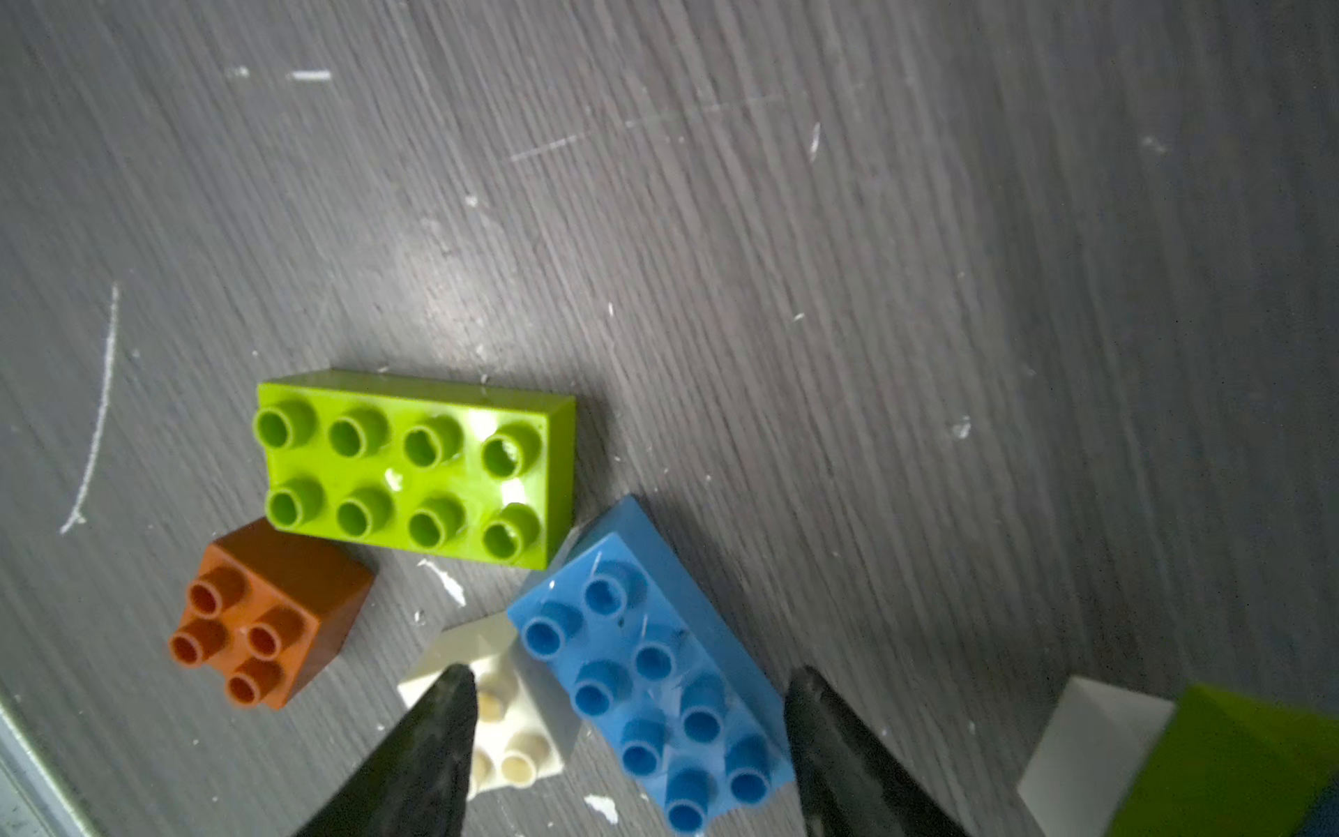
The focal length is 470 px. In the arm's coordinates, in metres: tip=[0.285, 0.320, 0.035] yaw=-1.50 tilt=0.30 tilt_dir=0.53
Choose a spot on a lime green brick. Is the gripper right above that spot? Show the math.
Lime green brick: pixel (406, 463)
Spot straight below the gripper: (679, 691)
Gap right in the picture ≈ -0.052 m
Gap up in the picture ≈ 0.044 m
Picture right, in the arm's axes = (cos(yaw), sin(yaw)) = (cos(-1.50), sin(-1.50)) = (0.071, -0.997)
Picture up, in the arm's axes = (-sin(yaw), cos(yaw)) = (0.997, 0.071)
Move = gap right × picture right + gap up × picture up = -0.052 × (0.071, -0.997) + 0.044 × (0.997, 0.071) = (0.040, 0.055) m
New position = tip + move = (0.285, 0.320) + (0.040, 0.055) = (0.325, 0.375) m
Distance to move = √(0.040² + 0.055²) = 0.068 m
Lined up (within 0.02 m)? 0.068 ≥ 0.02, so no
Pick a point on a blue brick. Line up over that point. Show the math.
Blue brick: pixel (616, 617)
Spot straight below the gripper: (679, 691)
Gap right in the picture ≈ -0.012 m
Gap up in the picture ≈ 0.015 m
Picture right, in the arm's axes = (cos(yaw), sin(yaw)) = (cos(-1.50), sin(-1.50)) = (0.071, -0.997)
Picture up, in the arm's axes = (-sin(yaw), cos(yaw)) = (0.997, 0.071)
Move = gap right × picture right + gap up × picture up = -0.012 × (0.071, -0.997) + 0.015 × (0.997, 0.071) = (0.014, 0.013) m
New position = tip + move = (0.285, 0.320) + (0.014, 0.013) = (0.299, 0.333) m
Distance to move = √(0.014² + 0.013²) = 0.019 m
Lined up already (within 0.02 m)? 0.019 < 0.02, so yes
